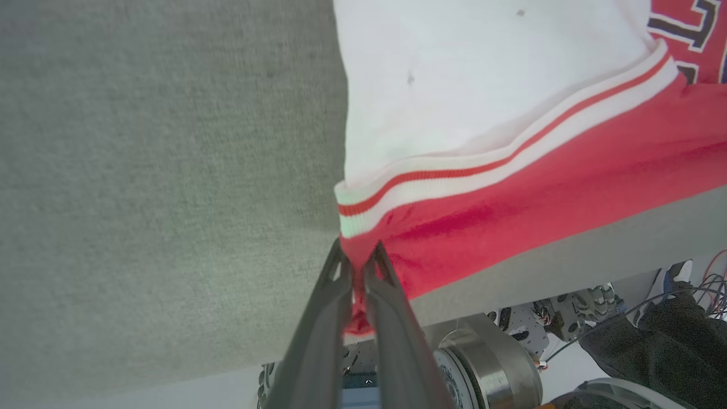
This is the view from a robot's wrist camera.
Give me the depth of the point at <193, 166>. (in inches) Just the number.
5.0
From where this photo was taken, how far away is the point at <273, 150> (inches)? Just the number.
5.1
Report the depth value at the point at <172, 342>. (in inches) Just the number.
6.6
